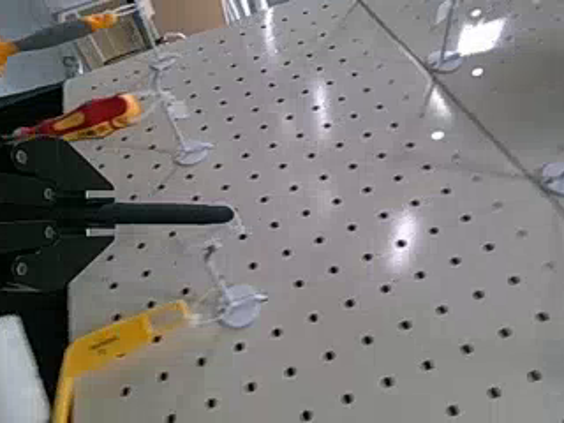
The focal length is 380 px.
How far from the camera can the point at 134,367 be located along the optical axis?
0.275 m

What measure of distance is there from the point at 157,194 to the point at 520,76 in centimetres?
37.9

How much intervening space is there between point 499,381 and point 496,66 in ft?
1.033

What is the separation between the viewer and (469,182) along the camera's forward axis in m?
0.327

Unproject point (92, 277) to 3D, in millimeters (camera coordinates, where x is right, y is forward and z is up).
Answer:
(-163, 321, -57)

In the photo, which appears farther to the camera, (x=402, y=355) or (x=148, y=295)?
(x=148, y=295)

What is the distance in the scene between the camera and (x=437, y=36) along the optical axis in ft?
1.440

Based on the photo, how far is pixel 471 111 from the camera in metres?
0.371

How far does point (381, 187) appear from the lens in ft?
1.097

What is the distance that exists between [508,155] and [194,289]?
0.293m

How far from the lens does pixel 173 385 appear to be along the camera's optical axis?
0.265 meters

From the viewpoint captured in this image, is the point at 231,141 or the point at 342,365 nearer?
the point at 342,365

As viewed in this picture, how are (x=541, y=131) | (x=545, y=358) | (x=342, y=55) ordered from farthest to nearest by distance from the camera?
(x=342, y=55) > (x=541, y=131) > (x=545, y=358)

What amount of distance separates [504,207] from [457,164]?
53 mm

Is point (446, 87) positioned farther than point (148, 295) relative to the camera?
Yes

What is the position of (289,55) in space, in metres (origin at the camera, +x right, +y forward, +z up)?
(0.009, 0.454, 0.186)

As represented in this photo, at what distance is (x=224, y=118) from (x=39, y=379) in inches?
11.24

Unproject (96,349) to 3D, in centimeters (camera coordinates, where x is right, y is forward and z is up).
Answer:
(-13.2, 26.5, -9.9)

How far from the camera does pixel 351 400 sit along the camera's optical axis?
0.247 m

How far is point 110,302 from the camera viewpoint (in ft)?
1.003

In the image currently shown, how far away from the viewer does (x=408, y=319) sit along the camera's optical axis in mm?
271

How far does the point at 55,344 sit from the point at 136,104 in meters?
0.208

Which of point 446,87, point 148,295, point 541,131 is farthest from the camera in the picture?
point 446,87
